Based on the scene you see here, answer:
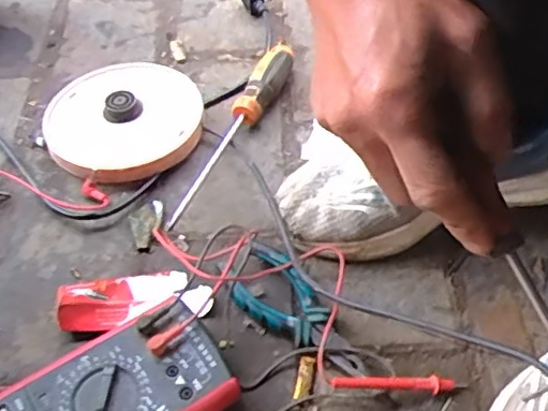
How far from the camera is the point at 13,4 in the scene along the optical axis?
2.522 ft

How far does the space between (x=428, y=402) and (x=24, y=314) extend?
1.022 ft

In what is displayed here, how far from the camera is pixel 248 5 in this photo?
75.2 centimetres

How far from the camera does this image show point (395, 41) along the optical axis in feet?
0.894

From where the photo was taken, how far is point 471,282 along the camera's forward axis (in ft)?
1.718

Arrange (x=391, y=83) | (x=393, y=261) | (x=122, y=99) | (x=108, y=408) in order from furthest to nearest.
(x=122, y=99), (x=393, y=261), (x=108, y=408), (x=391, y=83)

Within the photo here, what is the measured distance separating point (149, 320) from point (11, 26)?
46.1 cm

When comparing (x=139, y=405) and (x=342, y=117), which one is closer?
(x=342, y=117)

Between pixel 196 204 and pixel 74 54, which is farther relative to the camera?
pixel 74 54

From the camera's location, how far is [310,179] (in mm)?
540

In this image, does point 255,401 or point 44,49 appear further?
point 44,49

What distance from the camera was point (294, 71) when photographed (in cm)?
67.4

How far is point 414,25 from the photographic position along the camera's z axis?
0.272 m

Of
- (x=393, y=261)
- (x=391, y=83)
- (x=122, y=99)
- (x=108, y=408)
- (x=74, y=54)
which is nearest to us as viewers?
(x=391, y=83)

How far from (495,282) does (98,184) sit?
0.351 meters

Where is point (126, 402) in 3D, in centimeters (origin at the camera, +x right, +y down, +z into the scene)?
(-9.6, 12.8, 43.2)

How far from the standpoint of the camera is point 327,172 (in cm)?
54.0

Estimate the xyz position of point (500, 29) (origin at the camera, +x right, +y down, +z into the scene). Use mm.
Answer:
(102, -80, 284)

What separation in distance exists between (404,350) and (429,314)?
3.8 centimetres

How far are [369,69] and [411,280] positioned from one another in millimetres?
284

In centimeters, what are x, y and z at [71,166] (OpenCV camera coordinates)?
(-17.8, -3.4, 58.2)

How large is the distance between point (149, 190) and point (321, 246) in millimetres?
168

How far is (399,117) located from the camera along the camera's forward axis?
0.272 meters
